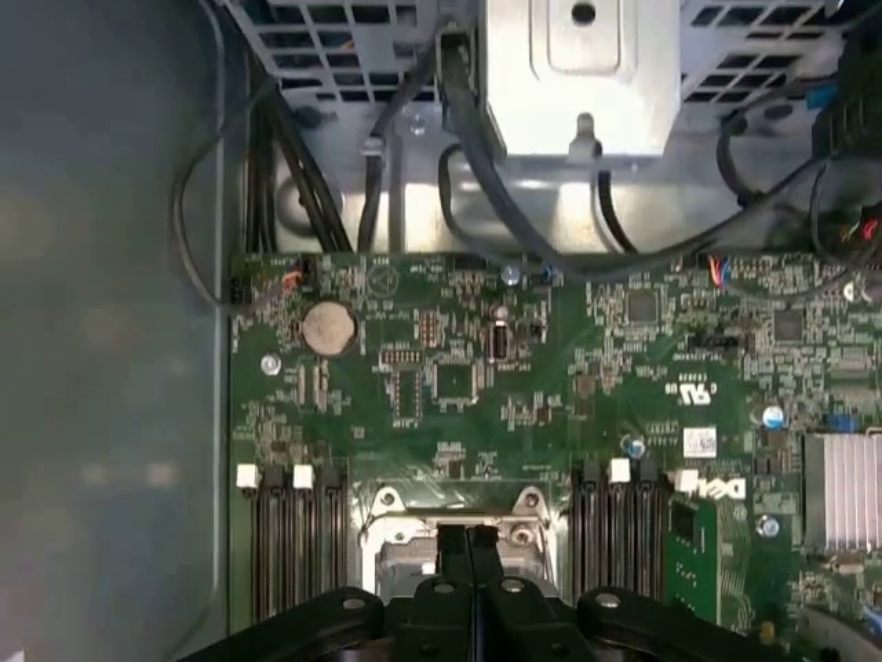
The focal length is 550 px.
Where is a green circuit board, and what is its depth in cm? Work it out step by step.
Pixel: (448, 379)
Endpoints: (232, 450), (804, 450)
Apparent size = 804 - 232 = 572 px
Actual size ~ 22.5 cm
Distance = focal length * actual size / apparent size = 550 * 22.5 / 572 = 21.6 cm
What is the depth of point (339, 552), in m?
0.21
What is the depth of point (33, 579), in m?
0.11
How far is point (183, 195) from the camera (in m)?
0.18
